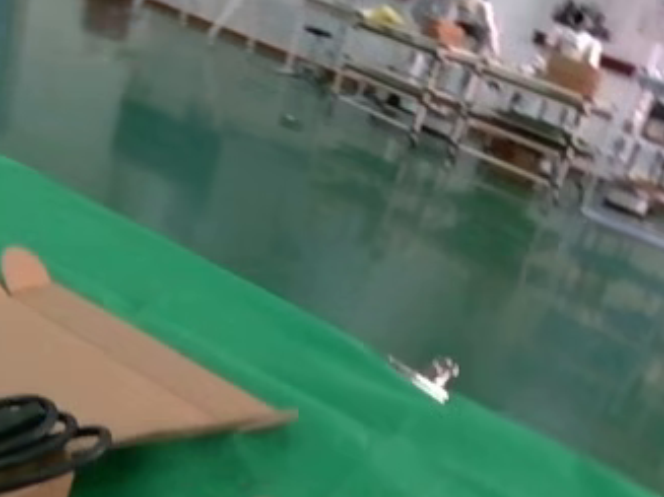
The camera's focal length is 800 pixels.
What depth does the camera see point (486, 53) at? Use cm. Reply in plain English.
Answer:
Roughly 523 cm from the viewpoint.
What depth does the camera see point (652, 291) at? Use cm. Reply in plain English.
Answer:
Roughly 370 cm from the viewpoint.
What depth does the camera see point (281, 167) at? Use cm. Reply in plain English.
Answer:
Roughly 410 cm from the viewpoint.
